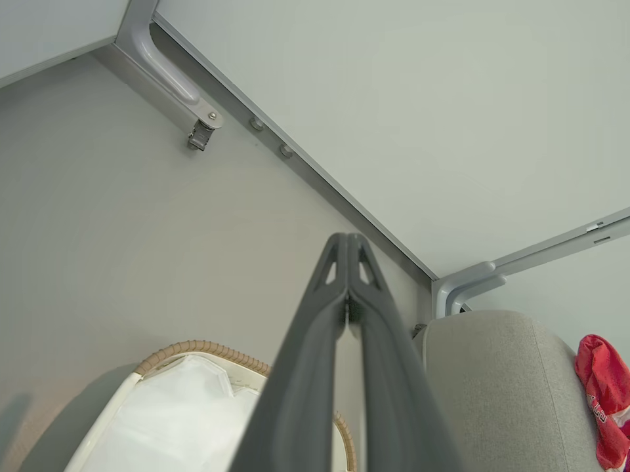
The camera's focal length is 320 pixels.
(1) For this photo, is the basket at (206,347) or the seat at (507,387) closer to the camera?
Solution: the basket
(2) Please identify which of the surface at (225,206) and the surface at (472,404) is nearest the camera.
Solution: the surface at (472,404)
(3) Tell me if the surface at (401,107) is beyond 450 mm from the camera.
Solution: yes
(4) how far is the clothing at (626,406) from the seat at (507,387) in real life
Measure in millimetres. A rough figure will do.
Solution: 187 mm
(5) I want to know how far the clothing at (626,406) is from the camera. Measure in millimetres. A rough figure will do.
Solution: 455 mm
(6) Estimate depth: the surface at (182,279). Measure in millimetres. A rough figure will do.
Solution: 547 mm
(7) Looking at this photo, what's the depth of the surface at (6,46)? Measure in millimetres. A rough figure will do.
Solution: 384 mm
